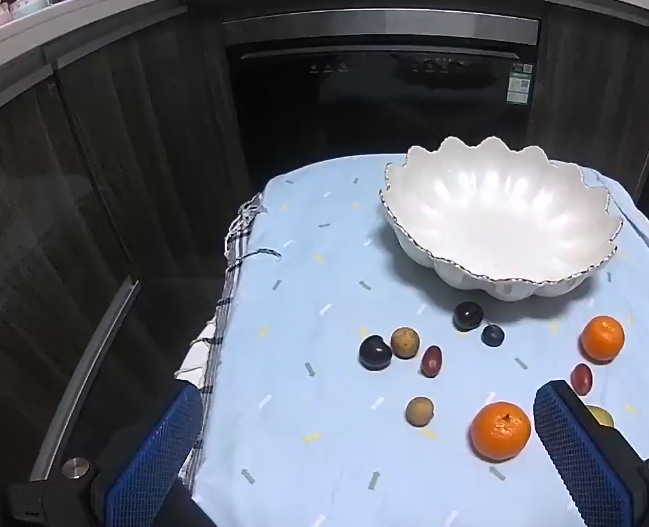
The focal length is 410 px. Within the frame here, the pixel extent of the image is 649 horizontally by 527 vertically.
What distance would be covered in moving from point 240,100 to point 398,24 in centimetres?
34.3

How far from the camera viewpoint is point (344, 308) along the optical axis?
401 millimetres

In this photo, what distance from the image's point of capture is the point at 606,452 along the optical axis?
0.208ft

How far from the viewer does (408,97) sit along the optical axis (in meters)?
0.704

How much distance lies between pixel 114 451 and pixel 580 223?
1.668 feet

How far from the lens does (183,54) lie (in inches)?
24.39

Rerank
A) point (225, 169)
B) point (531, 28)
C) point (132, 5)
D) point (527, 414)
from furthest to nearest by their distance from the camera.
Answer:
point (225, 169) → point (531, 28) → point (132, 5) → point (527, 414)

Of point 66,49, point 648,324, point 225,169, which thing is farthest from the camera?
point 225,169

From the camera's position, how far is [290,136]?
80.2cm

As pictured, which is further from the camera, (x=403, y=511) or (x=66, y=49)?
(x=66, y=49)

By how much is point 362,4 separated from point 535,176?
41.7 cm

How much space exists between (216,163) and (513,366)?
0.688m

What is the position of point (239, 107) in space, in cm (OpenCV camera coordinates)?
(-18.0, -31.7, 77.0)

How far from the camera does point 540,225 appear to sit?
0.461 metres

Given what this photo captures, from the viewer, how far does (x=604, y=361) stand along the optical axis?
30.9 centimetres

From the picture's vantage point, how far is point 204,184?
30.00 inches

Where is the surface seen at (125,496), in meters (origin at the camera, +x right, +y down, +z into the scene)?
(-0.042, 0.047, 0.065)

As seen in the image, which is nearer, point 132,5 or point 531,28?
point 132,5

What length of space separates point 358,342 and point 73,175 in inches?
14.96

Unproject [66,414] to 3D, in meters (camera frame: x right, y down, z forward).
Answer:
(-0.320, 0.180, 0.394)

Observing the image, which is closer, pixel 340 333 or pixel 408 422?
pixel 408 422

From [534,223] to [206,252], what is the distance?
1.970ft

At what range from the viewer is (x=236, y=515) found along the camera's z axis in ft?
0.836
